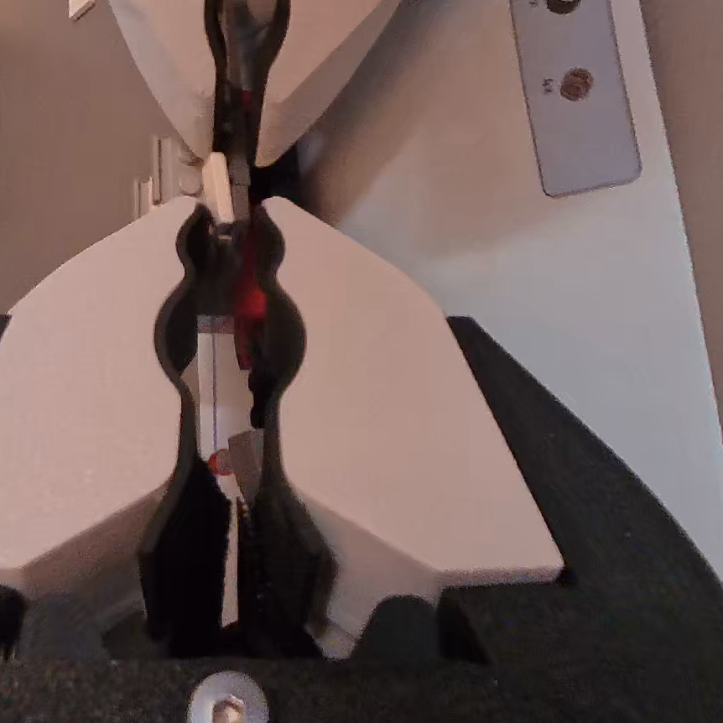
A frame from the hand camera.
- Is point (218, 90) more distant from the camera than 5 centimeters?
(A) No (B) Yes
- (B) Yes
- Is point (391, 375) more distant from the camera than 3.6 centimeters?
(A) No (B) Yes
- (B) Yes
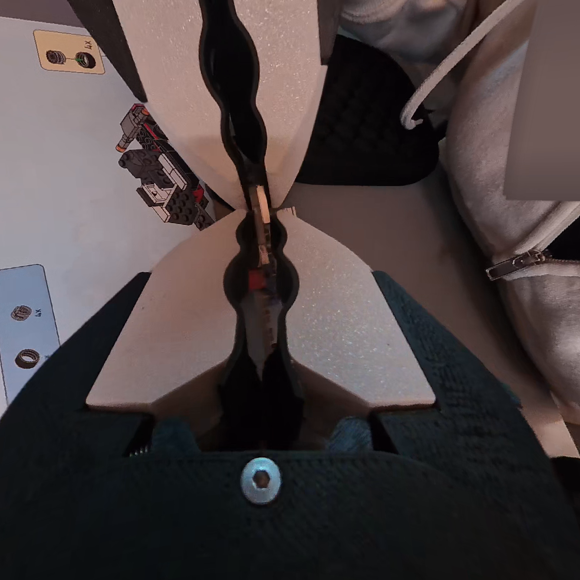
- Is point (422, 357) more distant from the camera than 18 centimeters?
(A) Yes (B) No
- (B) No
- Is point (422, 578) more distant from the camera than 9.4 centimeters?
(A) Yes (B) No
- (B) No
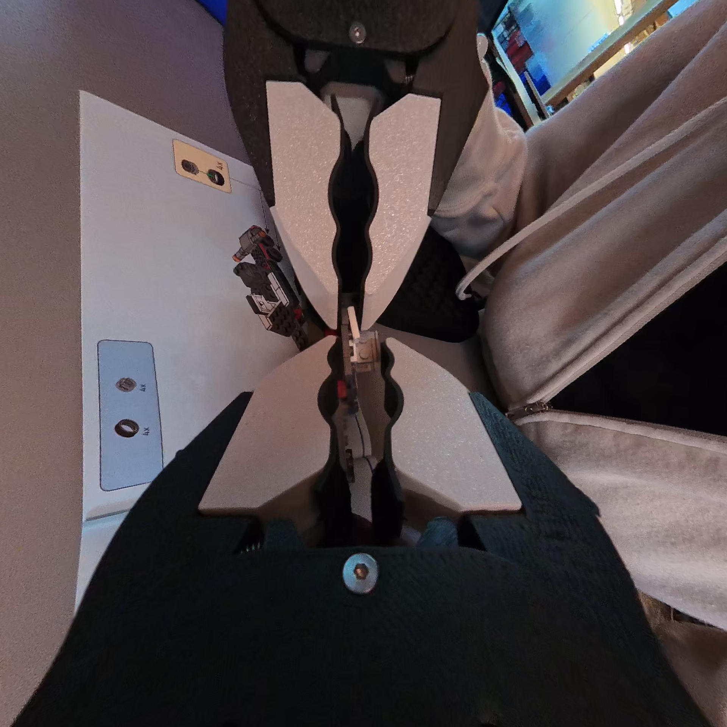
- Is point (352, 66) more distant from the camera than 5.5 centimeters?
(A) Yes (B) No
- (A) Yes
- Is point (85, 57) more distant from the camera than 11 centimeters?
(A) No (B) Yes
- (B) Yes
